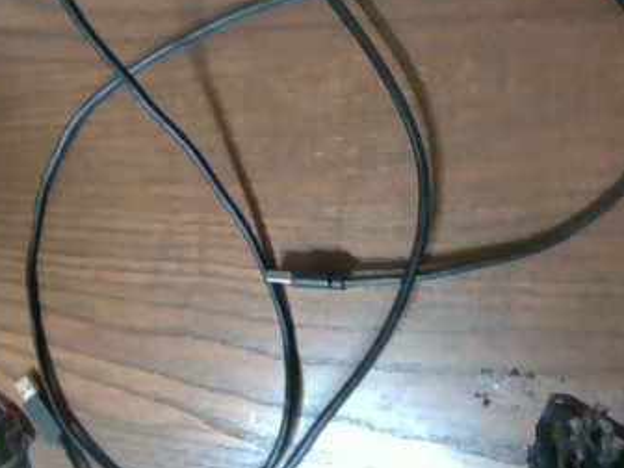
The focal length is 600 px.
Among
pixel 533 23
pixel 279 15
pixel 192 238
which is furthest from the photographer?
pixel 192 238

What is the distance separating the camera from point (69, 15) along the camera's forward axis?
309mm

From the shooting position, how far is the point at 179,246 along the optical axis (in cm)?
29.7

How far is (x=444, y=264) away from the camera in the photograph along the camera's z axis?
25.6cm

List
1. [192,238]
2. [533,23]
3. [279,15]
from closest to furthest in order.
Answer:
[533,23]
[279,15]
[192,238]

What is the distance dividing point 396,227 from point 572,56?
0.306 ft

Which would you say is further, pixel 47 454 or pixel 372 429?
pixel 47 454

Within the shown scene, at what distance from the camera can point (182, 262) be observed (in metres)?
0.297

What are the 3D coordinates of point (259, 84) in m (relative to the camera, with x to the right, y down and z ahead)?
(-0.025, -0.069, 0.277)

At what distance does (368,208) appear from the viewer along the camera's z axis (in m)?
0.265

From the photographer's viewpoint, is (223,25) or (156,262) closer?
(223,25)

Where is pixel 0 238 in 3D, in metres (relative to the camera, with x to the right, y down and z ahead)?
(-0.180, 0.003, 0.335)

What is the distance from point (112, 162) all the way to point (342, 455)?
0.606 feet

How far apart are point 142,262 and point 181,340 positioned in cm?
4.5

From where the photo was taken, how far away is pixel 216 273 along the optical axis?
29.2cm

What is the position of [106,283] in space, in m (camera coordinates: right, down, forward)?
(-0.110, 0.026, 0.314)

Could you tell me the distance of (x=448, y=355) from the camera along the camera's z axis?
0.259 m

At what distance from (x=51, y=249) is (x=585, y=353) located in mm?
267

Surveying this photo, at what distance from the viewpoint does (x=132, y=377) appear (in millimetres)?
313

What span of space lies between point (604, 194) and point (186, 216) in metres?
0.182

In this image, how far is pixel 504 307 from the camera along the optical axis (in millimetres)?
250

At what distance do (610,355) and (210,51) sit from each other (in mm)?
215

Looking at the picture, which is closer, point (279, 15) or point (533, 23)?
point (533, 23)
